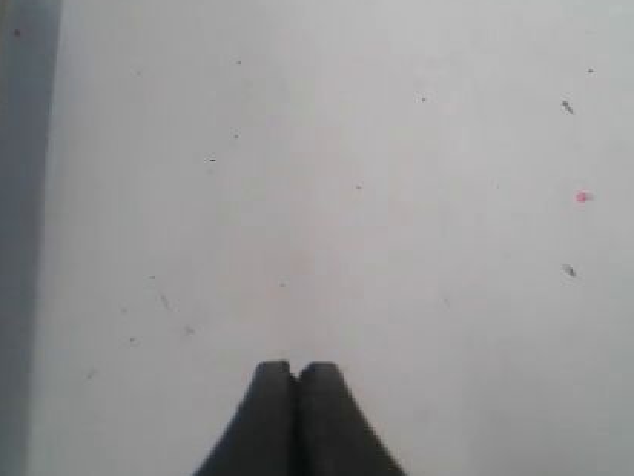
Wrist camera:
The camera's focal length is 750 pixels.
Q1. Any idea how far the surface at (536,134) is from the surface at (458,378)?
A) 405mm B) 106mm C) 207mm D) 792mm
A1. B

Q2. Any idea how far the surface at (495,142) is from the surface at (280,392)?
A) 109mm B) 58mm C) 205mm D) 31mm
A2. C

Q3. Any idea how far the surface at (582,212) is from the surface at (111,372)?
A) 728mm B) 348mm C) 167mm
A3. C

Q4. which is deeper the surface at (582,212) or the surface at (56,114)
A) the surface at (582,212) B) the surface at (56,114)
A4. B

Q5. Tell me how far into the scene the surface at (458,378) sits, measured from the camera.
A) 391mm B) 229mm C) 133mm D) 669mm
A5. B

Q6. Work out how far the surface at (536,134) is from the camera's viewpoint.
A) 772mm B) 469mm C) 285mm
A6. C

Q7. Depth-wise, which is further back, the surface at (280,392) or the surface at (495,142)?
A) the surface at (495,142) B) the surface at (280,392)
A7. A

